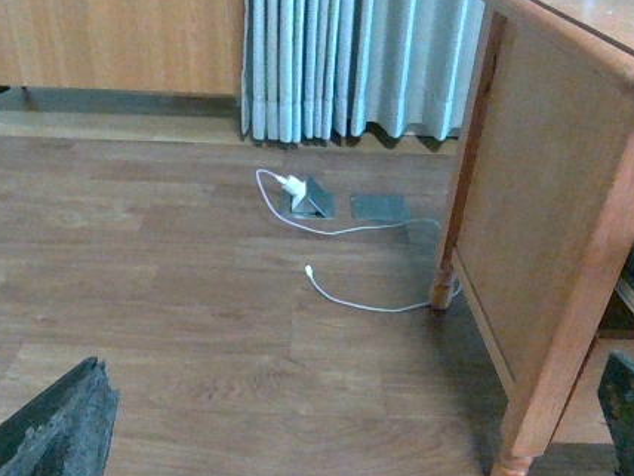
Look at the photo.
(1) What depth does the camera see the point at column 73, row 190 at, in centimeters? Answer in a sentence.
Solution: Seen from the camera, the point at column 73, row 190 lies at a depth of 132.6 cm.
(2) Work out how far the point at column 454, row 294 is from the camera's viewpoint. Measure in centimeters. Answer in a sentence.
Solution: Along the camera's viewing axis, the point at column 454, row 294 is 105.7 cm out.
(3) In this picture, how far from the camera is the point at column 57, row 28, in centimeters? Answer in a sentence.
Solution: The range from the camera to the point at column 57, row 28 is 155.0 cm.
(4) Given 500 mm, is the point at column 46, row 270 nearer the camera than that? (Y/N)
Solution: N.
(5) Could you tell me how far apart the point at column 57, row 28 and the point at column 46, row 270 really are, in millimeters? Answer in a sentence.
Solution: The Euclidean distance from the point at column 57, row 28 to the point at column 46, row 270 measures 809 mm.
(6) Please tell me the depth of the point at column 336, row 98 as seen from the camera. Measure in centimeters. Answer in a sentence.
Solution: In this image, the depth of the point at column 336, row 98 is roughly 158.6 cm.
